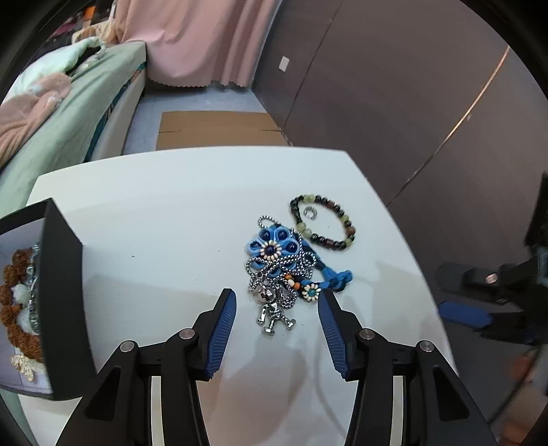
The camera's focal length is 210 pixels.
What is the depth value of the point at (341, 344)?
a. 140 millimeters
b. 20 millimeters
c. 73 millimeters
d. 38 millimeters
c. 73 millimeters

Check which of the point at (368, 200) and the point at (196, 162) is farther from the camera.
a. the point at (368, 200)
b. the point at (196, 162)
a. the point at (368, 200)

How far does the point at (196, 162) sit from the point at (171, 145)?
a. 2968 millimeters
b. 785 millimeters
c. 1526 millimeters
b. 785 millimeters

